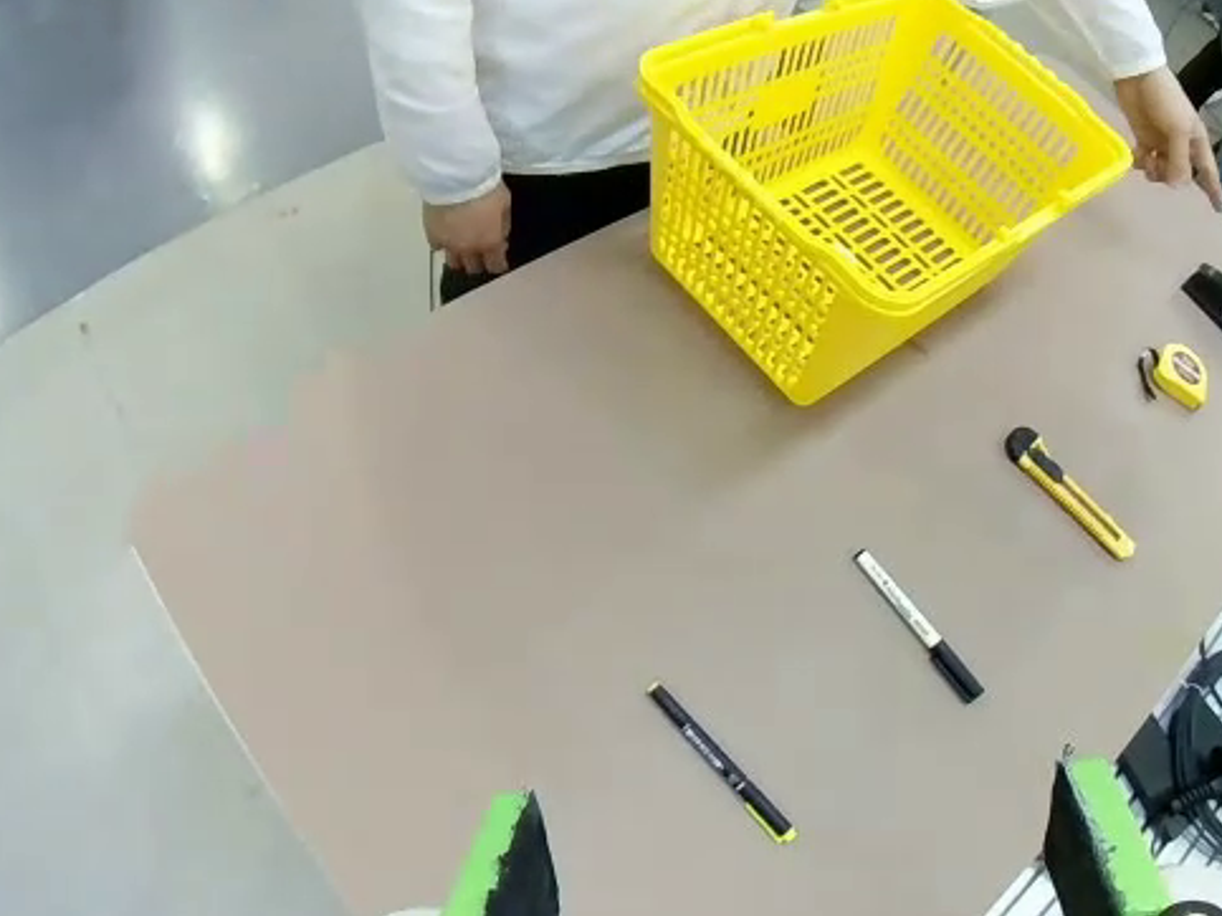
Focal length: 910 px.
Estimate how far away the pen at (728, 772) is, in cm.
59.5
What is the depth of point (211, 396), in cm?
149.1
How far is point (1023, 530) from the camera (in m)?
0.725
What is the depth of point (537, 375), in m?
0.659
